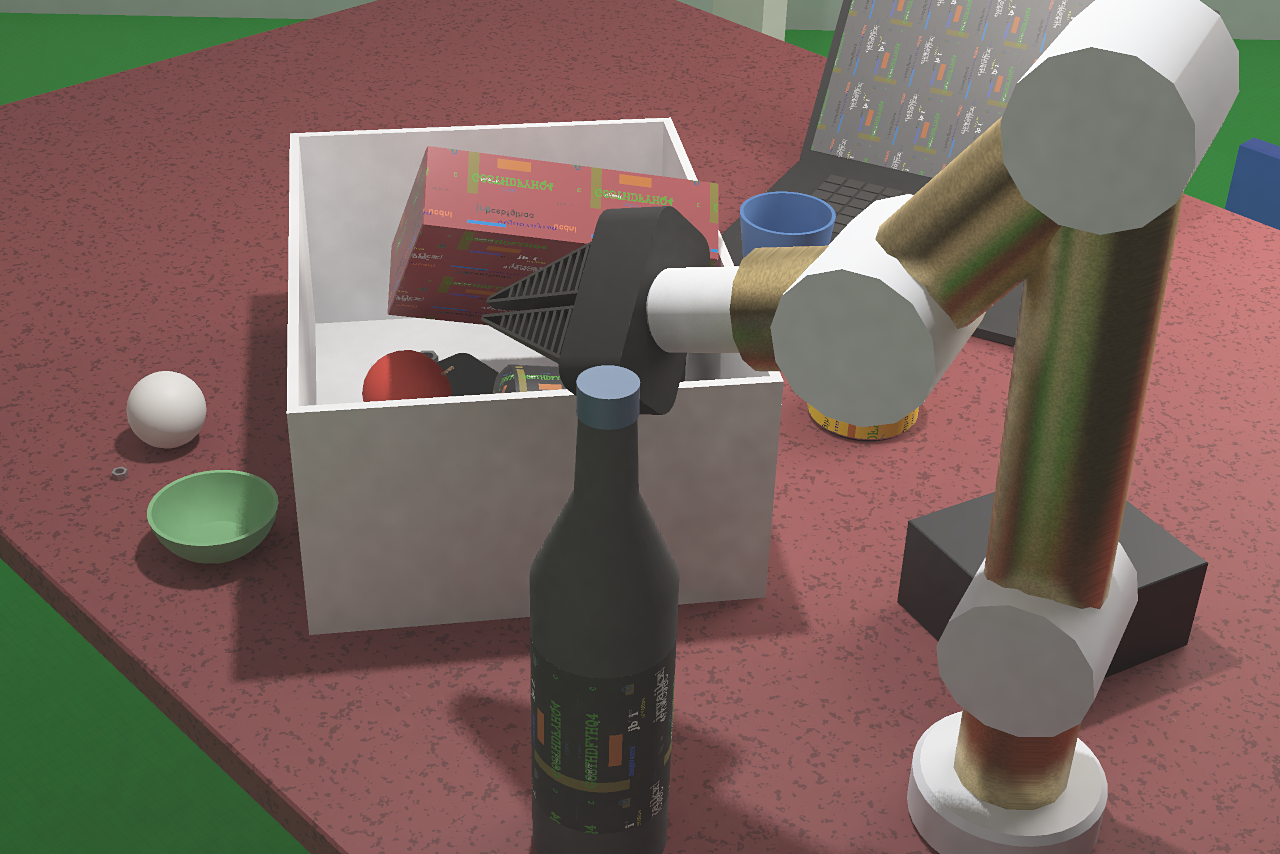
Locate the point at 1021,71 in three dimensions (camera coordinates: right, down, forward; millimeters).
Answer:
(357, -333, 1644)

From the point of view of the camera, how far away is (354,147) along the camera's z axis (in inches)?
53.90

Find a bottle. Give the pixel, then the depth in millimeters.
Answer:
(603, 644), 865 millimeters

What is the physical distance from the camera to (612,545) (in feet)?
2.790

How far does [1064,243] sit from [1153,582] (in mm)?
369

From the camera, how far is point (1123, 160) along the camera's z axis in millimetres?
740

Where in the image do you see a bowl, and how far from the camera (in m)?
(213, 515), 1.220 m

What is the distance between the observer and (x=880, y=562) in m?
1.206

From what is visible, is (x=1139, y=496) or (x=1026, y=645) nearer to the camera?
(x=1026, y=645)

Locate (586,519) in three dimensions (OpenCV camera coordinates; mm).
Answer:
(-26, 45, 850)

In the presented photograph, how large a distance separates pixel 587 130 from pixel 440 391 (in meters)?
0.259

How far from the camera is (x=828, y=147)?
5.615ft

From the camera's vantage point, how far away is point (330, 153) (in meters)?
1.369

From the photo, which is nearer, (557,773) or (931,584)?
(557,773)

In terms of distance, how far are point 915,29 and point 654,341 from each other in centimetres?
86.5

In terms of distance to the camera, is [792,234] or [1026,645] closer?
[1026,645]

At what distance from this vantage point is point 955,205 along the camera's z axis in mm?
798

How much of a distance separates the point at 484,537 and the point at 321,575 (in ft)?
0.344

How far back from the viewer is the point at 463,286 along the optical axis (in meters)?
1.247
